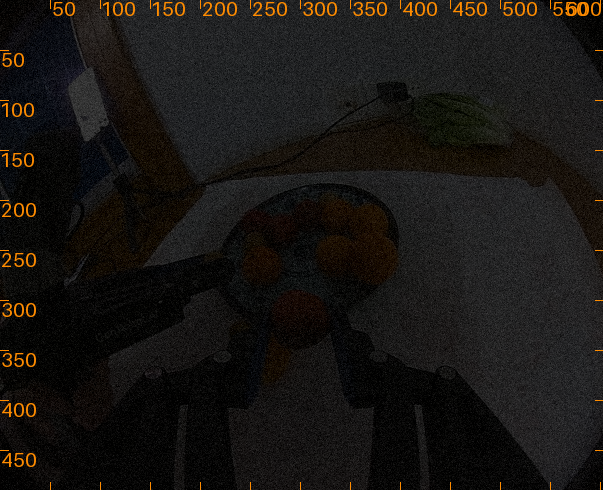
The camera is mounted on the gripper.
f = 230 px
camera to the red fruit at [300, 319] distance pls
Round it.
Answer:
~11 centimetres.
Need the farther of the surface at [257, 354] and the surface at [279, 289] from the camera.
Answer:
The surface at [279, 289].
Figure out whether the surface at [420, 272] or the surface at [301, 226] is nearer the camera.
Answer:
The surface at [420, 272].
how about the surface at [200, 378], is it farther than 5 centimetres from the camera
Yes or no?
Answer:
Yes.
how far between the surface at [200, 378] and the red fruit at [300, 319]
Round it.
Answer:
~6 centimetres.
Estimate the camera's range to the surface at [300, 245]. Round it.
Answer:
~23 centimetres.
